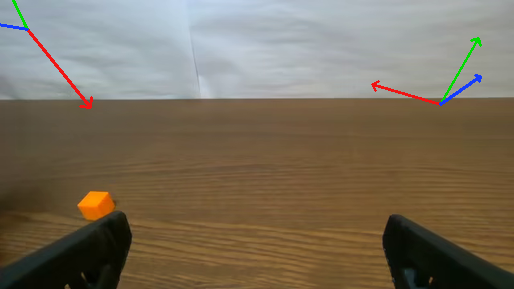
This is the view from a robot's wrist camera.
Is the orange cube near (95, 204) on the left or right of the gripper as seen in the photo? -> left
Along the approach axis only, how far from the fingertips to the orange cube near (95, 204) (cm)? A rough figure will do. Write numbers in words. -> eighteen centimetres
